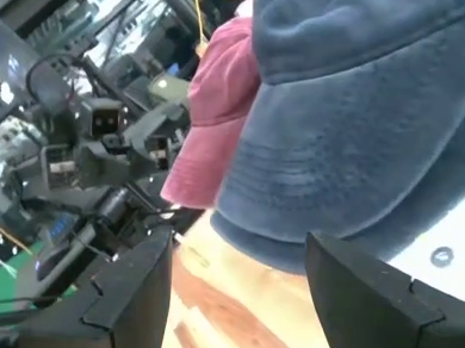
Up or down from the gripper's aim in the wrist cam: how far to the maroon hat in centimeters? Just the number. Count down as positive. -3.0
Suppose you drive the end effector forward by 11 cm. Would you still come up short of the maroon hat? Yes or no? Yes.
